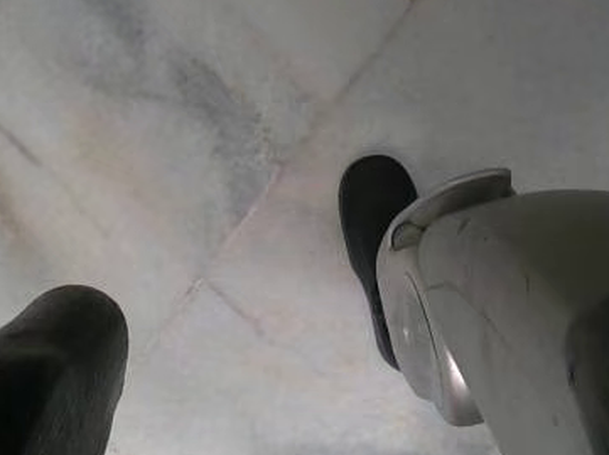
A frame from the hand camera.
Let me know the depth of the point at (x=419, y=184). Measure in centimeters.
58.3 cm
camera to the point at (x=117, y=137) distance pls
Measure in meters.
0.585 m
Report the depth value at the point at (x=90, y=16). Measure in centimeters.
57.5 cm
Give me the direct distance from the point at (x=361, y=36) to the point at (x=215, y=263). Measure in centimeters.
22.6 cm
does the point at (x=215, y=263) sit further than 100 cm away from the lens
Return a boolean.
false
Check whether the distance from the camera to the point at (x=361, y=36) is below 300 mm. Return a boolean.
false
